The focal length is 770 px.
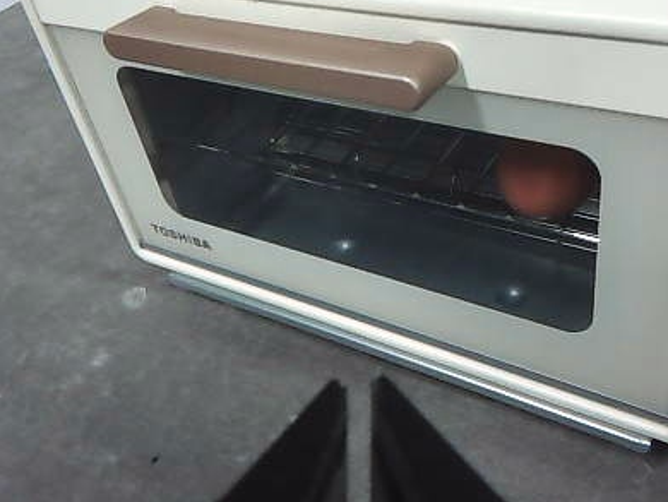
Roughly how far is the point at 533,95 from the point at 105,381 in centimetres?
28.5

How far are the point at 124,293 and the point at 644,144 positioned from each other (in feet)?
1.089

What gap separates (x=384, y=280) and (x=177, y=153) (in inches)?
5.34

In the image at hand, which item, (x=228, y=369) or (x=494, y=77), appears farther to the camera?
(x=228, y=369)

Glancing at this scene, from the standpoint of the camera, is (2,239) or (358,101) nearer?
(358,101)

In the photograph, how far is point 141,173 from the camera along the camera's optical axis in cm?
39.5

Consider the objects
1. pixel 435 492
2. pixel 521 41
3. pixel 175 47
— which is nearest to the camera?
pixel 435 492

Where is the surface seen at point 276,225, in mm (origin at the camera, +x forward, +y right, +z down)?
(463, -34, -15)

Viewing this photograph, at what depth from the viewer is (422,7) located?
0.239 meters

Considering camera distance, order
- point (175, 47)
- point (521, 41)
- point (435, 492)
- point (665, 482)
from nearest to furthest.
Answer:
point (435, 492) < point (521, 41) < point (175, 47) < point (665, 482)

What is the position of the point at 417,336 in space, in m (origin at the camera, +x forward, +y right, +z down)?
(0.361, 0.039, 0.040)

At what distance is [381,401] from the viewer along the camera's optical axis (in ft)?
0.361

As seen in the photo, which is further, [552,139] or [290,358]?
[290,358]

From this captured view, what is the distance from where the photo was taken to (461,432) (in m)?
0.361

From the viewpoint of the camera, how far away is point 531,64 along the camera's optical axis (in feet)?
0.755

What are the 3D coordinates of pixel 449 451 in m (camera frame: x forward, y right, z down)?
(0.094, 0.014, 0.024)

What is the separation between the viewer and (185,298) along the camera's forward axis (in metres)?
0.459

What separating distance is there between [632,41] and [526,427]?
20.2 centimetres

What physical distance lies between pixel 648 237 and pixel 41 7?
26.9 cm

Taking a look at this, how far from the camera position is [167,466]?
0.373 m

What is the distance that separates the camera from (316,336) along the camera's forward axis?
1.378 feet

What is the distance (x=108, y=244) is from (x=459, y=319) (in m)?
0.269

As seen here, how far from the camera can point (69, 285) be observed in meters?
0.485
